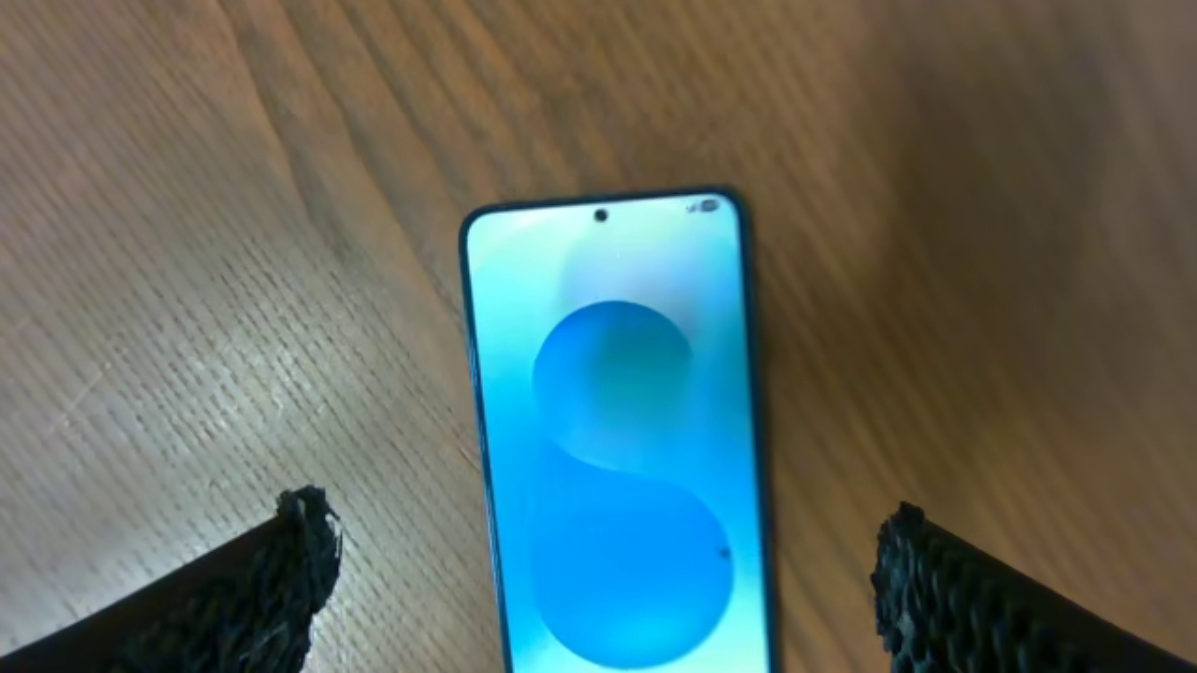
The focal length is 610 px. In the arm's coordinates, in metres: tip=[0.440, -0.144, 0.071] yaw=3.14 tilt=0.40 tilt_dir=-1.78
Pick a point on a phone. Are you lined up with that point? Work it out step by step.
Phone: pixel (605, 277)
Spot straight below the gripper: (576, 443)
Error right in the picture ≈ 0.007 m
Error up in the picture ≈ 0.045 m
Picture right, in the arm's axes = (cos(yaw), sin(yaw)) = (cos(3.14), sin(3.14)) = (-1.000, 0.002)
Picture up, in the arm's axes = (-sin(yaw), cos(yaw)) = (-0.002, -1.000)
Move = error right · picture right + error up · picture up = 0.007 · (-1.000, 0.002) + 0.045 · (-0.002, -1.000) = (-0.007, -0.045) m
Target = tip + move = (0.440, -0.144) + (-0.007, -0.045) = (0.433, -0.189) m
Distance to move = √((-0.007)² + (-0.045)²) = 0.046 m
Lined up (within 0.02 m)? 0.046 ≥ 0.02, so no
